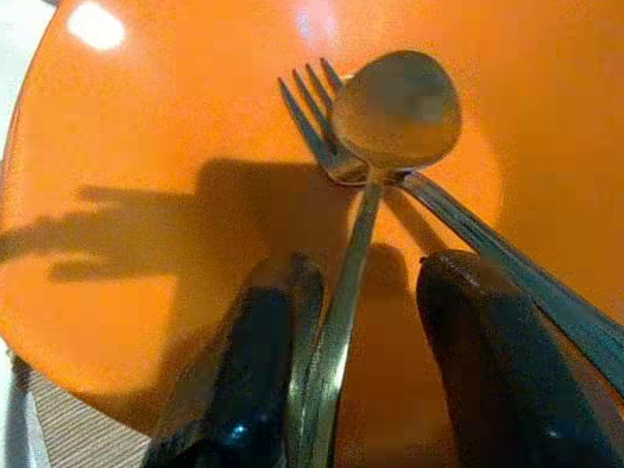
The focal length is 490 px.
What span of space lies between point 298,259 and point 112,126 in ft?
0.262

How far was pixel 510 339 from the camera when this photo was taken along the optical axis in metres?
0.066

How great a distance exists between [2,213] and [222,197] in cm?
6.3

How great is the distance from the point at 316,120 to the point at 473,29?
63mm

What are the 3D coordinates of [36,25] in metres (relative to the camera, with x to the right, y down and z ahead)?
(-0.139, -0.105, 0.247)

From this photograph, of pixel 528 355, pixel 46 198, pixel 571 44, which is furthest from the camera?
pixel 571 44

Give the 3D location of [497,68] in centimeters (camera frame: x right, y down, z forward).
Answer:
(6.4, -5.7, 16.2)

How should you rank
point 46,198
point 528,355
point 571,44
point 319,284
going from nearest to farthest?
point 528,355
point 319,284
point 46,198
point 571,44

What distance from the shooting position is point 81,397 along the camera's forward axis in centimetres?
9.3

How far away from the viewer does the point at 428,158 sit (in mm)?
163

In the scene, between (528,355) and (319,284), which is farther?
(319,284)

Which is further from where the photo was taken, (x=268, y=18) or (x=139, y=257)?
(x=268, y=18)

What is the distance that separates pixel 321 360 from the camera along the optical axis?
89 millimetres

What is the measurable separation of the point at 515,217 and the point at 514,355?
0.094 m

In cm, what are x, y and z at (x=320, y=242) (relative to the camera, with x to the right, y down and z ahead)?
(0.3, 0.3, 16.1)

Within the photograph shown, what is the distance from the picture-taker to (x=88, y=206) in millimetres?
122

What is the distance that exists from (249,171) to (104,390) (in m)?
0.090

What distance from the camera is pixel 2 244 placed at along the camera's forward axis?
4.18 inches

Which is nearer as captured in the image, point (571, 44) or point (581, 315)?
point (581, 315)

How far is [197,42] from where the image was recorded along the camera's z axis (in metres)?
0.161

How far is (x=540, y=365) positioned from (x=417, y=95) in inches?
5.05

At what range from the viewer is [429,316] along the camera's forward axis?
9.4cm

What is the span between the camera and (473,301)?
75 millimetres
